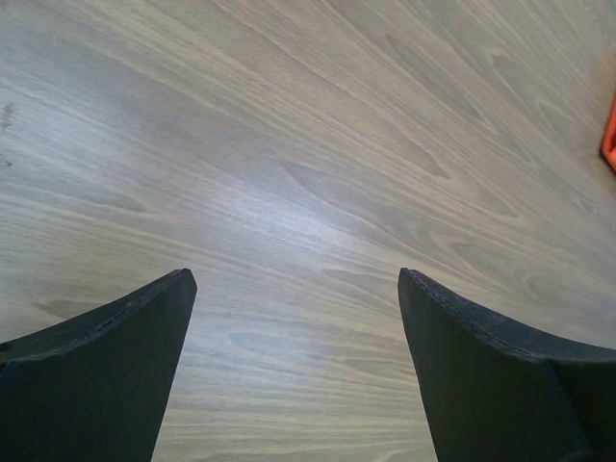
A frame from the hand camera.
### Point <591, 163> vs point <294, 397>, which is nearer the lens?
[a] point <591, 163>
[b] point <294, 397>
b

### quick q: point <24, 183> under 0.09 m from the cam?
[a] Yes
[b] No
b

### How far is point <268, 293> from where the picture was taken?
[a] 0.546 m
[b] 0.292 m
b

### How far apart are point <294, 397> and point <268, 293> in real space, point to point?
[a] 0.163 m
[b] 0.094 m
b

